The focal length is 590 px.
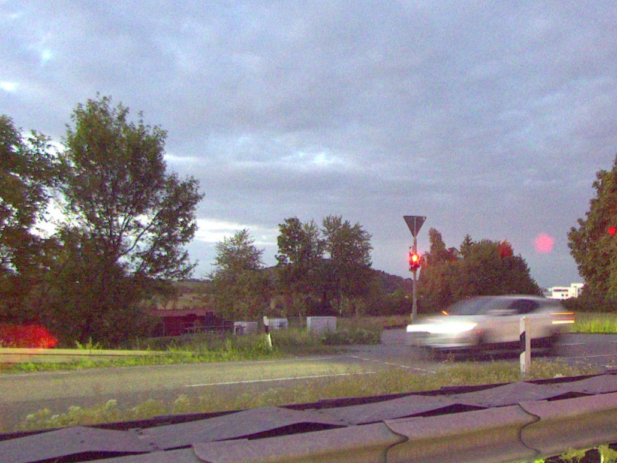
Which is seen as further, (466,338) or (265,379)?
(466,338)

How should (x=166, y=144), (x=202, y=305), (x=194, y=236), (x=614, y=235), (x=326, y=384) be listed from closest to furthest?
1. (x=326, y=384)
2. (x=166, y=144)
3. (x=194, y=236)
4. (x=614, y=235)
5. (x=202, y=305)

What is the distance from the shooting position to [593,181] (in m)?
41.2

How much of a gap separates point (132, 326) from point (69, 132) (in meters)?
5.47

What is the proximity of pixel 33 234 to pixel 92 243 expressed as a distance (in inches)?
70.2

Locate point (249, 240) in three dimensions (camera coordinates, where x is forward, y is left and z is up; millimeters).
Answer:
(75545, 7466, -1126)

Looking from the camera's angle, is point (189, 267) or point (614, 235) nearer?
point (189, 267)

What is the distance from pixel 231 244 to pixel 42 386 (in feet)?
217

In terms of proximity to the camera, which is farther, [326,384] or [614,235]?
[614,235]

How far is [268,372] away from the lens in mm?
12228

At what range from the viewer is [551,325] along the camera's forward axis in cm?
1531

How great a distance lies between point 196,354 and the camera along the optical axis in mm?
14923

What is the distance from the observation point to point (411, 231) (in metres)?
20.2

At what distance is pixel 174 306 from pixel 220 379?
2596 inches

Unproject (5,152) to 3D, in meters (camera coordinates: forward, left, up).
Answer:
(15.67, 7.69, 1.90)

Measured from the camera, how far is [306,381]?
10.6m

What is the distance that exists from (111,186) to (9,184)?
2.77m

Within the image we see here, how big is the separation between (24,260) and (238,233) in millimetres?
58475

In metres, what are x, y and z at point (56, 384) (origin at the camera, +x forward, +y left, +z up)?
(10.67, 4.52, -2.64)

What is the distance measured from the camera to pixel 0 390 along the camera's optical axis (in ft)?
32.9

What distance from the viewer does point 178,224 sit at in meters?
19.0

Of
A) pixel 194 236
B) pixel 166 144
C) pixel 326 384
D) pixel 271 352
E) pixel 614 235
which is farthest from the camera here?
pixel 614 235

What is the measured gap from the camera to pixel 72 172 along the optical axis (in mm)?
16391
